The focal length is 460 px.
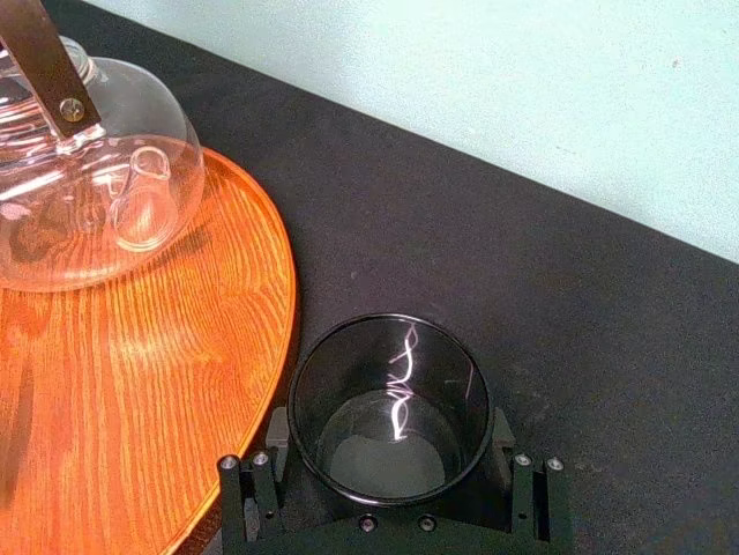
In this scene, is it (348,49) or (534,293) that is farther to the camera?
(348,49)

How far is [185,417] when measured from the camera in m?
0.20

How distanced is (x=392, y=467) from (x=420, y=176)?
200 mm

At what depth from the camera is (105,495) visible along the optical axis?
0.18 metres

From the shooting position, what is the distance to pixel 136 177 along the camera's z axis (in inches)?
7.28

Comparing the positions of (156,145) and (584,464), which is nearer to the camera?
(584,464)

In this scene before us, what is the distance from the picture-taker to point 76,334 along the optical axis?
23.2 cm

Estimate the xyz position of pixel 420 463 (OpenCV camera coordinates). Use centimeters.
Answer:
(2.0, 7.2, 18.2)

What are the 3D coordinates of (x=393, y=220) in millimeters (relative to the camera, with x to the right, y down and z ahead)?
(13, -40, 285)

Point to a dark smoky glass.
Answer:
[393, 405]

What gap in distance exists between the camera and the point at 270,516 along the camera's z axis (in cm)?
13.8

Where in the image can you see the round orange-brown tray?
(140, 347)

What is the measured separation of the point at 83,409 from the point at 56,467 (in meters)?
0.03

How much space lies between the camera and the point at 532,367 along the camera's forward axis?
0.22 metres

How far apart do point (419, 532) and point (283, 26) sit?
382 millimetres

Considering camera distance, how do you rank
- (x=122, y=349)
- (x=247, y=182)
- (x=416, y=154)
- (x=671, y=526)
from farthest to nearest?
(x=416, y=154), (x=247, y=182), (x=122, y=349), (x=671, y=526)

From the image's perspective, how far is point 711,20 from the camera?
20.4 centimetres

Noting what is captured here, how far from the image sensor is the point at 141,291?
249 millimetres

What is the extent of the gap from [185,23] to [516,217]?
0.39 meters
